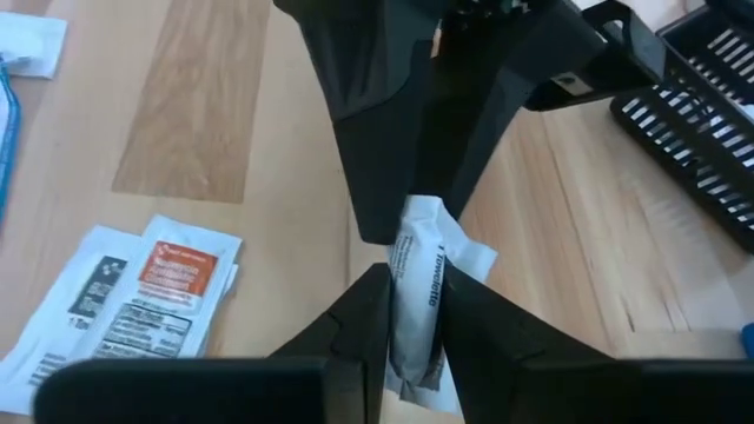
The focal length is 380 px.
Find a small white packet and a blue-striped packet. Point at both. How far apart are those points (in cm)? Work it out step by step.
Small white packet: pixel (153, 322), depth ≈ 12.0 cm
Blue-striped packet: pixel (12, 143), depth ≈ 13.1 cm
Offset across the image ≈ 8.1 cm
Depth offset = 13.1 - 12.0 = 1.1 cm
Distance = √(offset across the image² + depth offset²) = √(8.1² + 1.1²) = 8.2 cm
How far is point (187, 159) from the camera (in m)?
0.15
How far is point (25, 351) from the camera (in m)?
0.11
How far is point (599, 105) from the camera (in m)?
0.25
